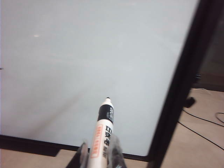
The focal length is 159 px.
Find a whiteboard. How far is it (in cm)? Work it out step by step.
Pixel: (87, 52)
Opposite edges: (2, 77), (171, 78)
Apparent span = √((171 − 2)² + (78 − 77)²) = 169 px
Real span ≈ 33.9 cm
Distance from the camera = focal length × real span / apparent span = 159 × 33.9 / 169 = 31.9 cm
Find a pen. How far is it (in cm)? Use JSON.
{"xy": [103, 131], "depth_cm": 10.1}
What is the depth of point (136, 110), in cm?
33.6
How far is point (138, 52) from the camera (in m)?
0.286
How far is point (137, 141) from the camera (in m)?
0.369
